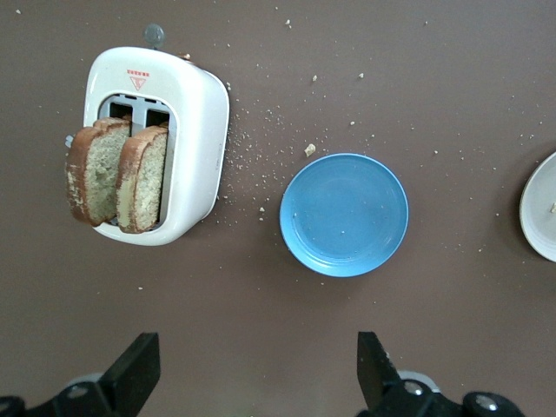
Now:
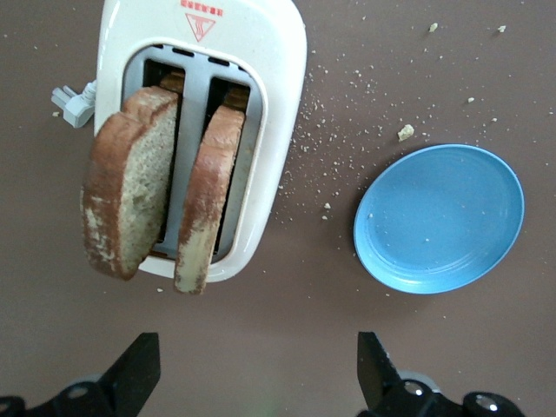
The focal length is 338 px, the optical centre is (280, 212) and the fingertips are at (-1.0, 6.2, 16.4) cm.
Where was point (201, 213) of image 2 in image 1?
[126, 170]
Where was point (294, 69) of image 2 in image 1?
[193, 101]
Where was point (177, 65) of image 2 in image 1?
[128, 105]
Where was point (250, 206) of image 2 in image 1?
[175, 185]
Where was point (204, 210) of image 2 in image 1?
[128, 168]
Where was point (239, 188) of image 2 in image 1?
[169, 176]
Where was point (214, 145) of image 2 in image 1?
[138, 138]
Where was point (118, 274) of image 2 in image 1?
[86, 216]
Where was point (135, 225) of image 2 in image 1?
[98, 190]
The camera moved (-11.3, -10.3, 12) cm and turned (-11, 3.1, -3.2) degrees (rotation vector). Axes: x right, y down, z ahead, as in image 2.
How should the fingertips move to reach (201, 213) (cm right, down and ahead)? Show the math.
Match in image 1: (126, 170)
Lens distortion: small
With the camera's turn undone = (126, 170) rotated by (11, -3.1, 3.2) degrees = (100, 90)
Disparity in y = 90 - 213 = -123 px
Pixels from centre = 90 - 212 = -122 px
Depth = (focal length * move down - pixels from centre * move ahead) / disparity = (338 * (-10.3) - (-122) * 12) / (-123) = (-3481.4 - (-1464)) / (-123) = -2017.4 / (-123) = 16.4 cm
Right of the camera = (x - centre x) * depth / focal length = (201 - 280) * 16.4 / 338 = -3.8 cm
Down from the camera = (y - centre y) * depth / focal length = (213 - 212) * 16.4 / 338 = 0.0 cm
Offset = (right, down, depth) - fingertips = (-3.8, 0.0, 16.4) - (-1.0, 6.2, 16.4) = (-2.8, -6.2, 0.0) cm
Between the fingers? no
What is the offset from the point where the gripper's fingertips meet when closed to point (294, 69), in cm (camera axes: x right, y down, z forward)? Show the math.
Match in image 1: (193, 101)
Lens distortion: small
With the camera's turn undone = (193, 101) rotated by (11, -3.1, 3.2) degrees = (173, 15)
Disparity in x = 173 - 294 = -121 px
Pixels from centre = 173 - 280 = -107 px
Depth = (focal length * move right - pixels from centre * move ahead) / disparity = (338 * (-11.3) - (-107) * 12) / (-121) = (-3819.4 - (-1284)) / (-121) = -2535.4 / (-121) = 21.0 cm
Right of the camera = (x - centre x) * depth / focal length = (294 - 280) * 21.0 / 338 = 0.9 cm
Down from the camera = (y - centre y) * depth / focal length = (69 - 212) * 21.0 / 338 = -8.9 cm
Offset = (right, down, depth) - fingertips = (0.9, -8.9, 21.0) - (-1.0, 6.2, 16.4) = (1.9, -15.1, 4.6) cm
Between the fingers? no
